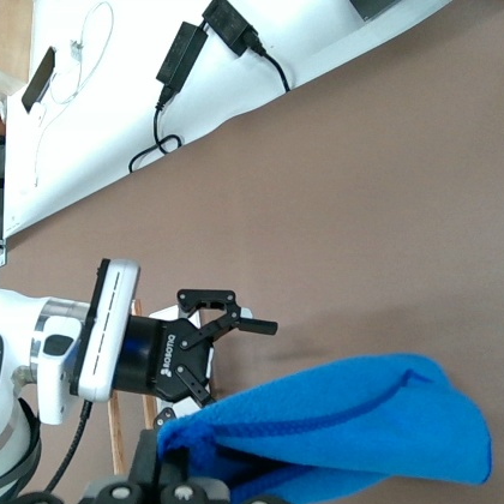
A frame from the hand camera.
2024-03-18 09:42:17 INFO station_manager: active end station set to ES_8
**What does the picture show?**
A robot arm with a black gripper is over a brown surface, with a blue cloth in the foreground and black power adapters and cables on a white surface behind.

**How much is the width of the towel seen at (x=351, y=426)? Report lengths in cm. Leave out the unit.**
5.1

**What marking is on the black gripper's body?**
White lettering reading ROBOTIQ

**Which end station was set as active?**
The active end station was set to ES_8.

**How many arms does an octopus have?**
An octopus has eight arms.

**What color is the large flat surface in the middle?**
Brown

